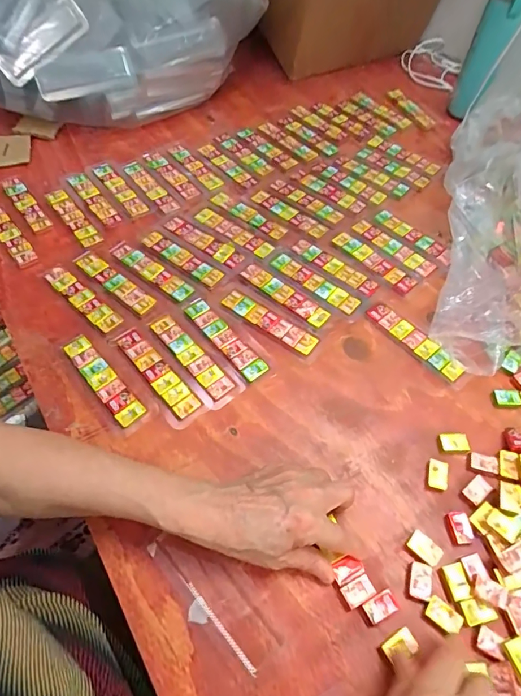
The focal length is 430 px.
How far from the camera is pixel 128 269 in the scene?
51.9 cm

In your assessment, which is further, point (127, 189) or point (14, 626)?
point (127, 189)

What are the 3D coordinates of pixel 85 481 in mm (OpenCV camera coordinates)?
(-127, 97, 311)

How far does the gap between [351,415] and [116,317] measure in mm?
275

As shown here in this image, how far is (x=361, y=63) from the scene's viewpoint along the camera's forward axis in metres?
0.802

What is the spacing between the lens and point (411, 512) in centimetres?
38.0

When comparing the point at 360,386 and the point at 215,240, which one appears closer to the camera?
the point at 360,386

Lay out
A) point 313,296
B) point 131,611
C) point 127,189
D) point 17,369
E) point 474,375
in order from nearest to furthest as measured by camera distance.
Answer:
point 131,611
point 474,375
point 313,296
point 127,189
point 17,369

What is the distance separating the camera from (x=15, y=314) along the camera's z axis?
1.632 feet

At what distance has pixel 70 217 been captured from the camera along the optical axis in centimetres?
56.5

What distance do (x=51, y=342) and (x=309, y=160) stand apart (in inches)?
17.88

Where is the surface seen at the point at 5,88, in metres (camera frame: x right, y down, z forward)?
(-0.385, -0.392, 0.651)

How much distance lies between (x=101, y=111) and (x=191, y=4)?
0.655 ft

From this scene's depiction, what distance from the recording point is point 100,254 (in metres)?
0.527

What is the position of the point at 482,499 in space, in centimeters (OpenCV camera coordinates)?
(19.7, 13.4, 37.8)

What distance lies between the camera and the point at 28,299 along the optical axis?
0.507 meters

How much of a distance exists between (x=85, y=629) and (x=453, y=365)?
425mm

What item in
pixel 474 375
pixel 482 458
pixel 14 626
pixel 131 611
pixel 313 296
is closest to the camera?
pixel 14 626

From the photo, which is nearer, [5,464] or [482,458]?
[5,464]

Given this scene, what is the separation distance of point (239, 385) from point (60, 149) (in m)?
0.502

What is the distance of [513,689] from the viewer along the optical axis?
0.299 m

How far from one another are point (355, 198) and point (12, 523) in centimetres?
66.5

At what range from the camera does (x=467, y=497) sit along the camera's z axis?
38.1 centimetres
